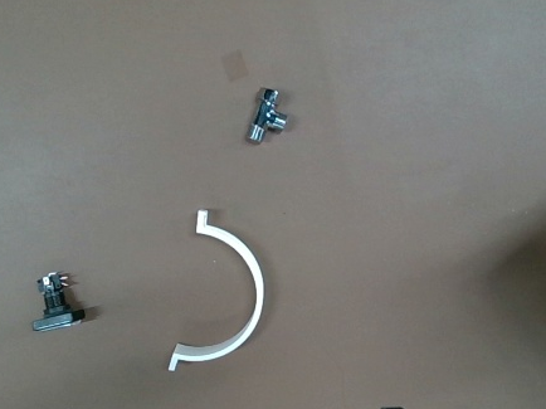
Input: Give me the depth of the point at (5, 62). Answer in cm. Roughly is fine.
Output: 56 cm
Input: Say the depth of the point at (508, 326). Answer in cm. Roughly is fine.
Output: 57 cm
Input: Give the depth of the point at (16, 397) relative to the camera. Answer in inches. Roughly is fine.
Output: 23 in
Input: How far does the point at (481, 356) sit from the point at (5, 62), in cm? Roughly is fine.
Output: 65 cm
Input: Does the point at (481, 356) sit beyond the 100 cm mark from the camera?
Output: no
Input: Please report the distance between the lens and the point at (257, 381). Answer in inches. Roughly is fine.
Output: 23 in
